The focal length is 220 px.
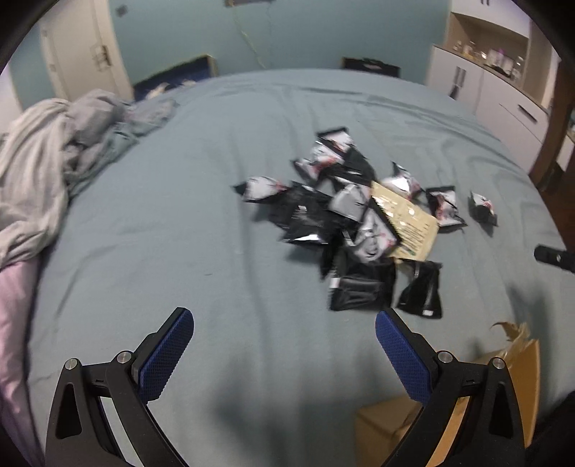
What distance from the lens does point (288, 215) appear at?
223 mm

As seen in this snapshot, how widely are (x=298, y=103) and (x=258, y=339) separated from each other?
0.465 m

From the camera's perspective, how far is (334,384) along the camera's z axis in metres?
0.154

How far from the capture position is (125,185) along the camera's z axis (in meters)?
0.305

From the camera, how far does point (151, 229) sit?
246 millimetres

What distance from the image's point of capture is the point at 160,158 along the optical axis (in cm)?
33.4

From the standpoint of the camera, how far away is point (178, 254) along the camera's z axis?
0.225 meters

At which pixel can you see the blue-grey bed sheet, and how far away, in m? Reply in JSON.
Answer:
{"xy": [201, 223], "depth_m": 0.246}

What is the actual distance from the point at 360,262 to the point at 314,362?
9.4 centimetres

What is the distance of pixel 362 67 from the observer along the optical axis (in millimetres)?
1080

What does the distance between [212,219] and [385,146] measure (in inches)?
11.73

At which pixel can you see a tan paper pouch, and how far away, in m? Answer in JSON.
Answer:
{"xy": [413, 226], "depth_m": 0.212}

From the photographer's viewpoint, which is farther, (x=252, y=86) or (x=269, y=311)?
(x=252, y=86)

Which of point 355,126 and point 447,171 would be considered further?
point 355,126

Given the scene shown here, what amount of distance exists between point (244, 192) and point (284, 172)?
6.9cm

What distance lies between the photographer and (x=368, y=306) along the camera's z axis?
189 mm

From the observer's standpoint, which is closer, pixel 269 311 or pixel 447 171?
pixel 269 311

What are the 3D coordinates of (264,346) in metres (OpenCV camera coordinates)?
(-0.018, 0.087, 0.174)

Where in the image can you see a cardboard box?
(388, 420)

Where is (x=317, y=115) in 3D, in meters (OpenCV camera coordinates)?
(0.062, -0.252, 0.380)
